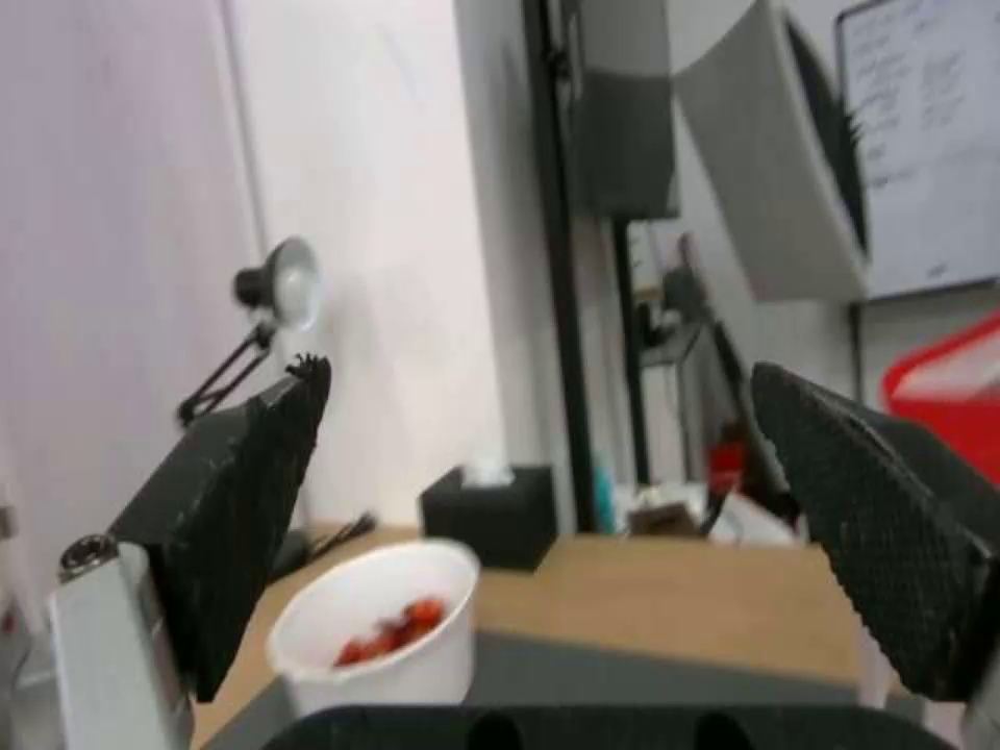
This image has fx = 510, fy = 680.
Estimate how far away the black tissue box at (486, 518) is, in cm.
85.0
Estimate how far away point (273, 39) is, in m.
1.02
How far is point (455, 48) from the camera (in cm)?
85.1
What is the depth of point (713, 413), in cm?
286.2
